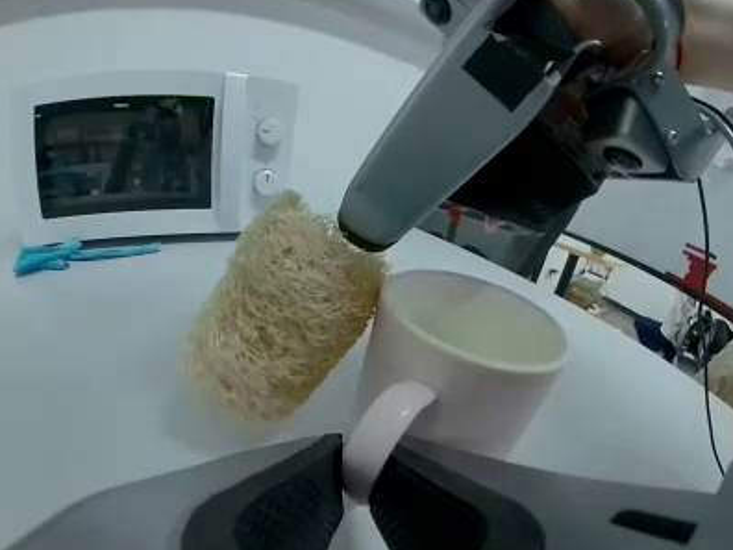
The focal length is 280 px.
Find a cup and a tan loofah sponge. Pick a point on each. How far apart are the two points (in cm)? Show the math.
Cup: pixel (461, 365), depth ~ 7.7 cm
Tan loofah sponge: pixel (293, 300), depth ~ 9.9 cm
Difference in the image plane ~ 5.6 cm
Depth difference = 9.9 - 7.7 = 2.2 cm
Total distance = sqrt(difference in the image plane**2 + depth difference**2) = sqrt(5.6**2 + 2.2**2) = 6.0 cm
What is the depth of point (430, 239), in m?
0.650
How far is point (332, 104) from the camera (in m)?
0.776
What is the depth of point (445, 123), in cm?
6.3
